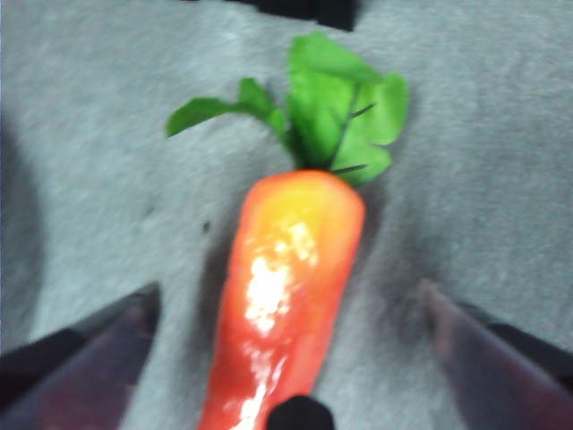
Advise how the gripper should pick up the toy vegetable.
Close the jaws gently across the sides of its body, keeping clear of the leaves.

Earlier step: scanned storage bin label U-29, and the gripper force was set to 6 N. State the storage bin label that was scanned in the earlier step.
U-29

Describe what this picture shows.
A shiny orange-red toy carrot with green leaves lies on a grey surface, with dark, blurry gripper parts at the edges of the view.

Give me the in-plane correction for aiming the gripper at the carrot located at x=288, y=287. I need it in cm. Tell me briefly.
Slide 0.1 centimeters left and 0.9 centimeters up.

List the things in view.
toy carrot, grey surface, dark gripper parts

